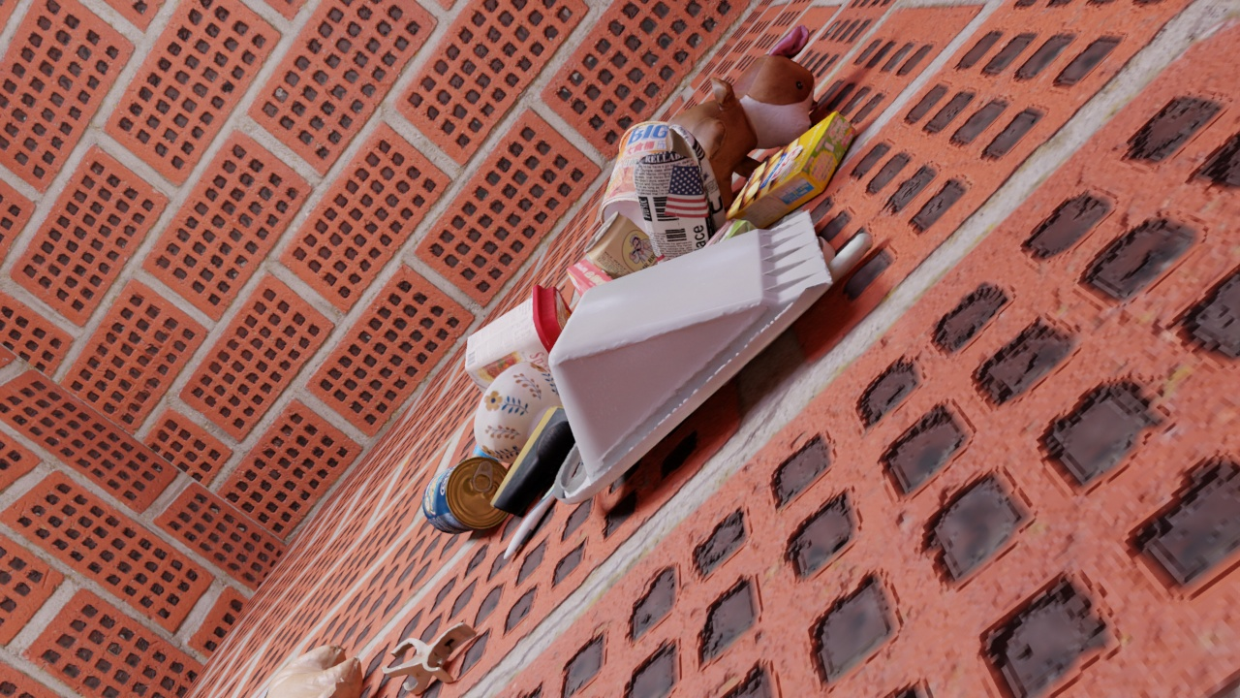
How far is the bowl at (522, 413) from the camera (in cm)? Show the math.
Edges: (549, 371), (482, 450)
Real size ≈ 11.2 cm
Size in the image = sqrt((549 - 482)^2 + (450 - 371)^2) = 104 px
Focal length ≈ 890 px
Depth = focal length * real size / size in the image = 890 * 11.2 / 104 = 95.8 cm
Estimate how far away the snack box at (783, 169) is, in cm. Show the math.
Edges: (728, 219), (854, 129)
Real size ≈ 15.2 cm
Size in the image = sqrt((854 - 728)^2 + (219 - 129)^2) = 155 px
Depth = focal length * real size / size in the image = 890 * 15.2 / 155 = 87.3 cm
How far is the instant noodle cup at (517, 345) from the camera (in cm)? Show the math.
Edges: (470, 377), (565, 303)
Real size ≈ 14.2 cm
Size in the image = sqrt((565 - 470)^2 + (377 - 303)^2) = 120 px
Depth = focal length * real size / size in the image = 890 * 14.2 / 120 = 105.3 cm
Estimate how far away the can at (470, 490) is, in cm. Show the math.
Edges: (423, 512), (508, 513)
Real size ≈ 9.3 cm
Size in the image = sqrt((508 - 423)^2 + (513 - 512)^2) = 85 px
Depth = focal length * real size / size in the image = 890 * 9.3 / 85 = 97.4 cm
